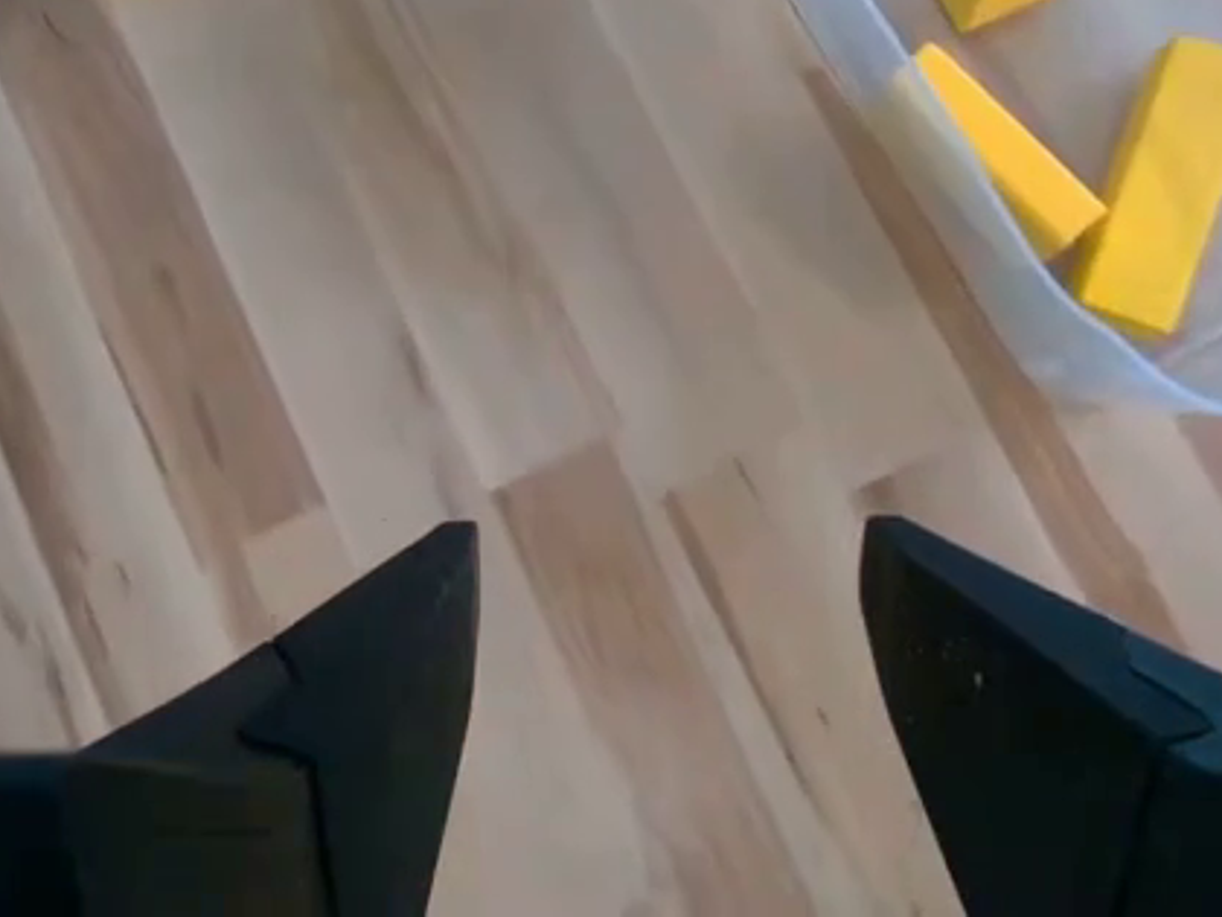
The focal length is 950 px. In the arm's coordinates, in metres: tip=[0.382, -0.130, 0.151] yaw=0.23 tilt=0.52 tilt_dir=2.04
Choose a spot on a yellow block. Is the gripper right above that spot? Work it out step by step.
Yellow block: at (1191, 117)
Going straight down, the gripper lands at: (707, 544)
Error right in the image ~ 0.127 m
Error up in the image ~ 0.110 m
Image right, in the arm's axes = (cos(yaw), sin(yaw)) = (cos(0.23), sin(0.23)) = (0.974, 0.228)
Image up, in the arm's axes = (-sin(yaw), cos(yaw)) = (-0.228, 0.974)
Move = error right * image right + error up * image up = 0.127 * (0.974, 0.228) + 0.110 * (-0.228, 0.974) = (0.099, 0.136) m
Target = tip + move = (0.382, -0.130) + (0.099, 0.136) = (0.481, 0.006) m
Distance to move = sqrt(0.099**2 + 0.136**2) = 0.168 m
Lined up (within 0.02 m)? 0.168 >= 0.02, so no
